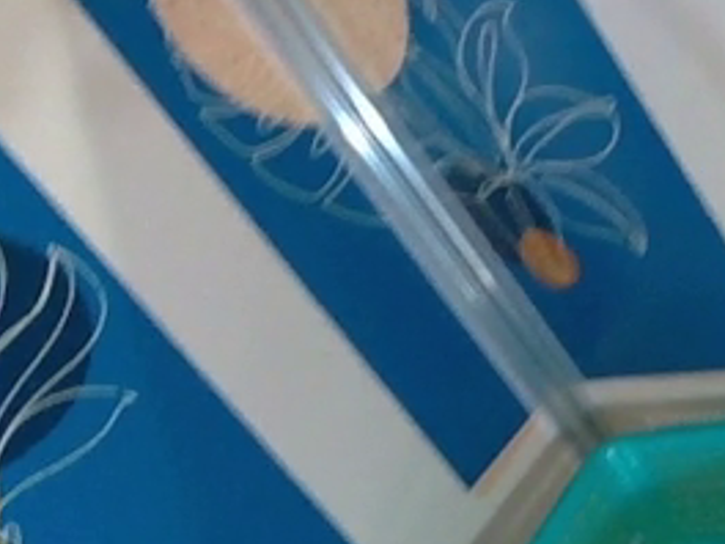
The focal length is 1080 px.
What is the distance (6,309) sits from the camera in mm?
784

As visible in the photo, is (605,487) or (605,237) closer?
(605,237)

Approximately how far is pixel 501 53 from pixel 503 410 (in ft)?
1.134

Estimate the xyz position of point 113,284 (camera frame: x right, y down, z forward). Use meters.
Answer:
(-0.174, 0.010, 0.821)

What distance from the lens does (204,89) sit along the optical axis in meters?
0.875

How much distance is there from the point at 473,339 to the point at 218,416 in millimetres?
245

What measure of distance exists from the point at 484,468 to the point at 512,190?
25.6 cm

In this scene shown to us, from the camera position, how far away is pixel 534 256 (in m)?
0.901

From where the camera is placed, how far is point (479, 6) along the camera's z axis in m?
0.761

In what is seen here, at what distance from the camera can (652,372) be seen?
89.7 cm

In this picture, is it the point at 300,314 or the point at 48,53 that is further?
the point at 300,314

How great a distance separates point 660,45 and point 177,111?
0.379 metres

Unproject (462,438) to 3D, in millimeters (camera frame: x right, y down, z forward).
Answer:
(90, 146, 947)

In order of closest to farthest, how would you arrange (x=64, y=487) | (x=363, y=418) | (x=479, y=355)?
(x=64, y=487) < (x=363, y=418) < (x=479, y=355)

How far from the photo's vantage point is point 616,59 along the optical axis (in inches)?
27.59

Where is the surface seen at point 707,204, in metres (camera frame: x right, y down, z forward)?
(0.239, -0.047, 0.725)

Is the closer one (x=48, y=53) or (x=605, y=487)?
(x=48, y=53)

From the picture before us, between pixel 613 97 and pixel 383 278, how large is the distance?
28.4 cm

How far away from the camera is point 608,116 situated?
2.428 feet

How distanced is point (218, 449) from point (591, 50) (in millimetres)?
403

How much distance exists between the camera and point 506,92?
797 millimetres

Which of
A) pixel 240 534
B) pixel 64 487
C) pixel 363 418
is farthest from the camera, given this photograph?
pixel 363 418

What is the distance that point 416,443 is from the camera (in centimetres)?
92.5
